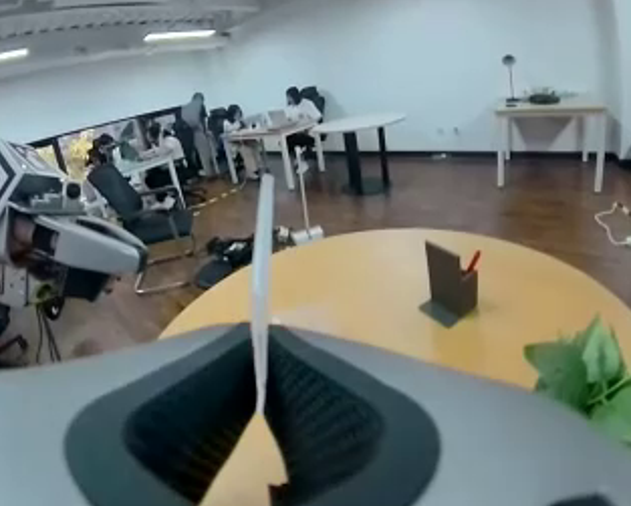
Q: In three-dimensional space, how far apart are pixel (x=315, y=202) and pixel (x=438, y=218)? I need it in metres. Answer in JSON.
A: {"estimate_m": 1.32}
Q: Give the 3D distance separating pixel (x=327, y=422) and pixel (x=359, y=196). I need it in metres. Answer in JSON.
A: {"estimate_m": 3.28}
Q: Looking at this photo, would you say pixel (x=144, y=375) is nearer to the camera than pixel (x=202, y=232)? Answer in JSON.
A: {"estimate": true}
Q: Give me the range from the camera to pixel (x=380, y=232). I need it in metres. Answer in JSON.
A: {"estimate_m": 0.99}
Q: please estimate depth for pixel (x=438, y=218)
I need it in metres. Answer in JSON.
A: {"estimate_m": 2.60}
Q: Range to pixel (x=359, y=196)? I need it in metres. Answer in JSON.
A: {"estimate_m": 3.27}
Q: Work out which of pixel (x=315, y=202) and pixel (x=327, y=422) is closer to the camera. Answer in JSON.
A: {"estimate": "pixel (x=327, y=422)"}
